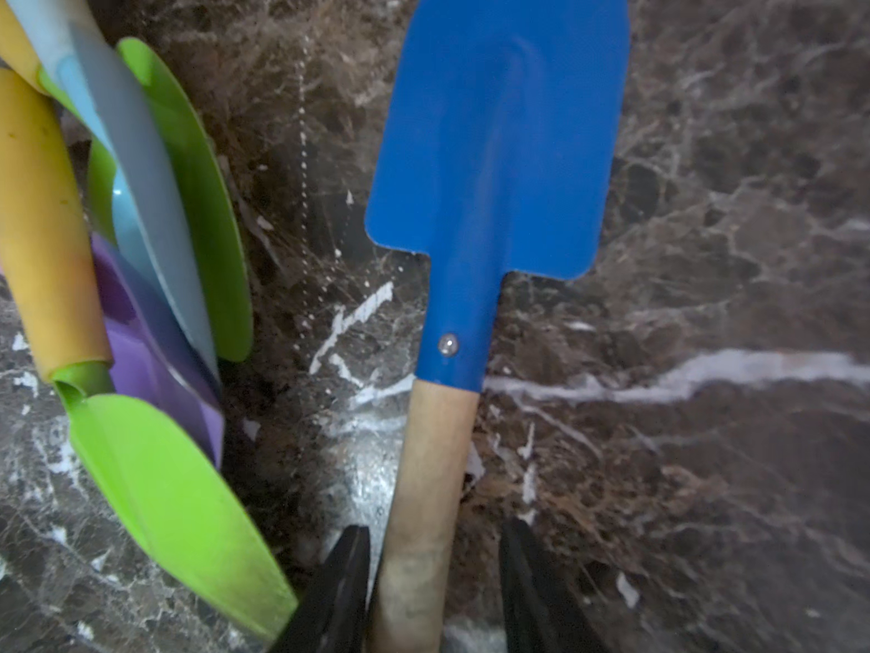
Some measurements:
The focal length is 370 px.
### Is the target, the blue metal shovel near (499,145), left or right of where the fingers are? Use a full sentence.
Measured against the claw, the blue metal shovel near (499,145) lies right.

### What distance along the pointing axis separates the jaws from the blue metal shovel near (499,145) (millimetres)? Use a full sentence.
Along the tool axis, the blue metal shovel near (499,145) sits beyond the tool tip by 44 mm.

